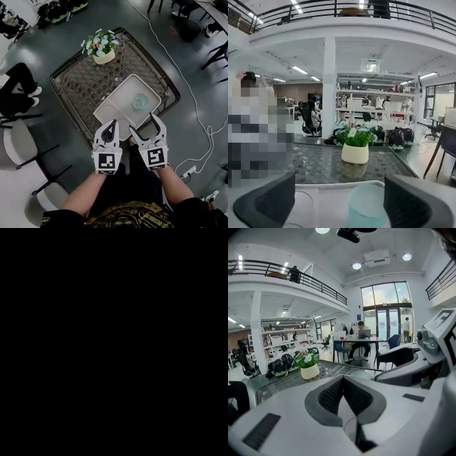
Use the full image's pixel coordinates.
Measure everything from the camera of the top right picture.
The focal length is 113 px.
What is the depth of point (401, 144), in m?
1.954
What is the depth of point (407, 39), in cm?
199.8
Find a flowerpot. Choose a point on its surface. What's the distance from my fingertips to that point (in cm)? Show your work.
Where the fingertips would meet: at (331, 173), depth ≈ 10.7 cm
Flowerpot: at (356, 152), depth ≈ 47.4 cm
Ahead = object depth − fingertip depth = 47.4 − 10.7 = 36.7 cm
Right of the fingertips ≈ 8.5 cm
Down from the fingertips ≈ 8.7 cm
Straight-line distance = √(ahead² + right² + down²) = √(36.7² + 8.5² + 8.7²) = 38.7 cm
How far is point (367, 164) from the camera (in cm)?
48.0
